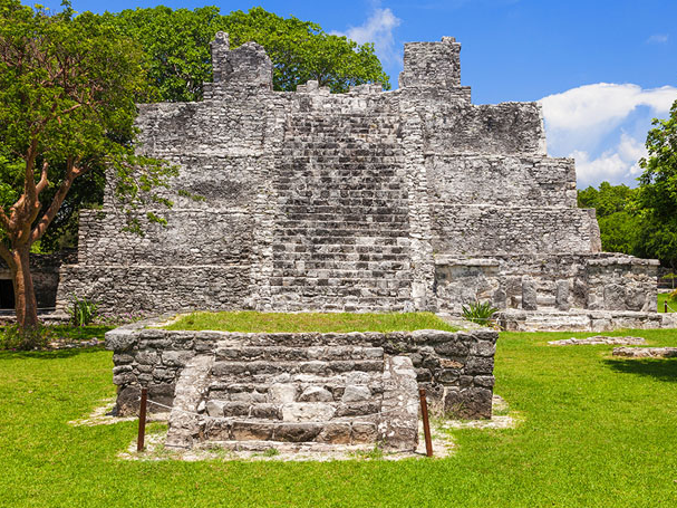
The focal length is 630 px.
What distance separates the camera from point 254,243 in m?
13.6

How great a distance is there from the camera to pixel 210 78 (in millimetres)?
28040

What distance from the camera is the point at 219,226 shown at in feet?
55.6

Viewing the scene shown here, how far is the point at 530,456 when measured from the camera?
5.58 metres

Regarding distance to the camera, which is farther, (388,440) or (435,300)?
(435,300)

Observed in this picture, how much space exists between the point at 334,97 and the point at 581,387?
500 inches

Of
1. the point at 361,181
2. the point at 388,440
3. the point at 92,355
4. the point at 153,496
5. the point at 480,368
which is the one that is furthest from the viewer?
the point at 361,181

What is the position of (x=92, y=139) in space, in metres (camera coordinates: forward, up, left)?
(12.62, 2.28, 4.88)

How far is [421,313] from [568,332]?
6.09m

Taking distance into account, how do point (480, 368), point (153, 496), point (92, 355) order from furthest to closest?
point (92, 355) → point (480, 368) → point (153, 496)

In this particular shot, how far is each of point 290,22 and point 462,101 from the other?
50.0 ft

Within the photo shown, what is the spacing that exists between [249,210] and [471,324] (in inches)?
411

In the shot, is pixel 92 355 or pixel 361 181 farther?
pixel 361 181

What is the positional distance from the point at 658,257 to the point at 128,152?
3060 centimetres

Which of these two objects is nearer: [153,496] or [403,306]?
[153,496]

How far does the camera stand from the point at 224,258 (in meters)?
16.8

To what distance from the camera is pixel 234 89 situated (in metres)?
18.8

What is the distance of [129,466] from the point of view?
544 cm

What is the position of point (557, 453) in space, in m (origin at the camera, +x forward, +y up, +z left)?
(5.63, -1.81, -1.98)

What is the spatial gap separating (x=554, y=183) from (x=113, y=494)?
1554 cm

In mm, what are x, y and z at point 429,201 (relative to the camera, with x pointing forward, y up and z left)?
(17692, 1482, -2586)

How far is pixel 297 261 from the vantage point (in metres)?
13.2

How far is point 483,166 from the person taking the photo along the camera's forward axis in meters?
17.8
